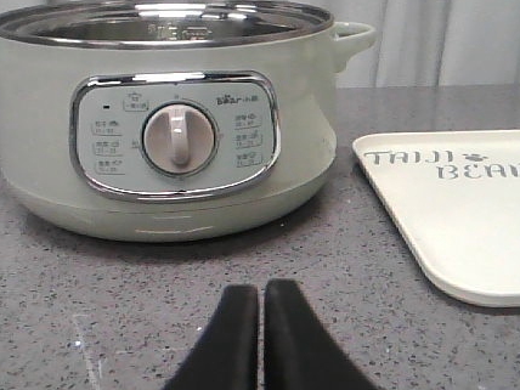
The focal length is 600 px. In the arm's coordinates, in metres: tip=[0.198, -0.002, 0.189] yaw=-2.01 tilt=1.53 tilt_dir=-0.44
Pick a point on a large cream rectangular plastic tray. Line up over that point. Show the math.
Large cream rectangular plastic tray: at (512, 218)
Where the gripper would land: below the image
Gap right in the image: about 0.181 m
Gap up in the image: about 0.268 m
Image right, in the arm's axes = (cos(yaw), sin(yaw)) = (cos(-2.01), sin(-2.01)) = (-0.425, -0.905)
Image up, in the arm's axes = (-sin(yaw), cos(yaw)) = (0.905, -0.425)
Move = gap right * image right + gap up * image up = 0.181 * (-0.425, -0.905) + 0.268 * (0.905, -0.425) = (0.166, -0.278) m
Target = tip + move = (0.198, -0.002) + (0.166, -0.278) = (0.364, -0.280) m
Distance to move = sqrt(0.166^2 + (-0.278)^2) = 0.324 m
Lined up before moving (within 0.02 m)? 0.324 >= 0.02, so no
